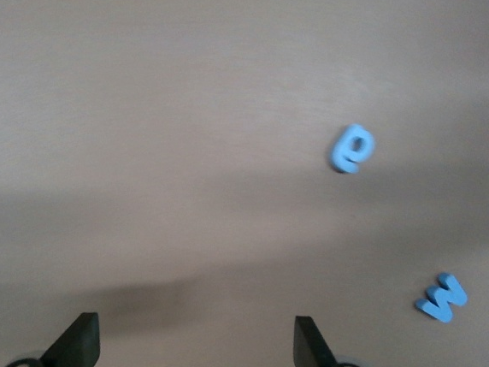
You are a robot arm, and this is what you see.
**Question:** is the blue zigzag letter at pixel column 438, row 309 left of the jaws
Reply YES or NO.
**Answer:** NO

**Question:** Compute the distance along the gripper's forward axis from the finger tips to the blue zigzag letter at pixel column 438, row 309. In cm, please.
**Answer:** ~11.4 centimetres

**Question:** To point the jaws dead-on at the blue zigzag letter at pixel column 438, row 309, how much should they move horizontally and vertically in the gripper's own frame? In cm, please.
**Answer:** right: 19.9 centimetres / down: 3.6 centimetres

